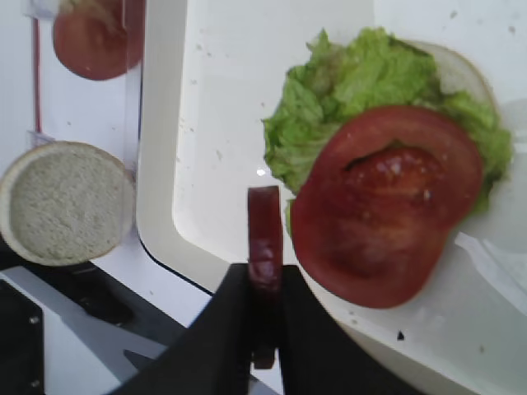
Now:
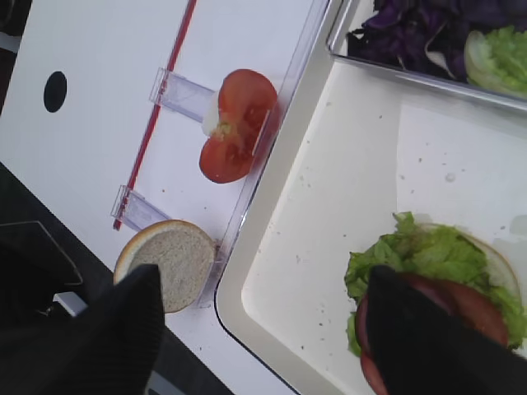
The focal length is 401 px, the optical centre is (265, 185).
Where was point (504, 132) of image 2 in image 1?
out of view
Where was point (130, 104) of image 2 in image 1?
[13, 33]
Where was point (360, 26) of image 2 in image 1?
out of view
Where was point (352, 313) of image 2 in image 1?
[289, 200]
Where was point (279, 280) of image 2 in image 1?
[206, 186]
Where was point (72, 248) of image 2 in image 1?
hidden
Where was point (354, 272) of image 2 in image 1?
[270, 142]
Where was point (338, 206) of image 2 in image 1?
[248, 67]
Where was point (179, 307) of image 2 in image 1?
[104, 249]
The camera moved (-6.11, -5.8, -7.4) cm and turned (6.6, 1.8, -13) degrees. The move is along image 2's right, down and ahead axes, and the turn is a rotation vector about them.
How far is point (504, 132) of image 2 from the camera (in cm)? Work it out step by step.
In image 1: out of view, so can't triangulate
Depth by eye ≈ 25.2 cm
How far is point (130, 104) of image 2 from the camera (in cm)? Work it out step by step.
In image 1: (13, 33)
Lens distortion: small
With the camera's turn undone = (13, 33) rotated by (-6.6, -1.8, 13) degrees = (42, 29)
Parallax in x = 42 - 130 = -88 px
Pixels from centre = 42 - 265 = -223 px
Depth = (focal length · move right - pixels from centre · move ahead) / parallax = (401 · (-6.11) - (-223) · (-7.4)) / (-88) = (-2450.11 - 1650.2) / (-88) = -4100.31 / (-88) = 46.6 cm
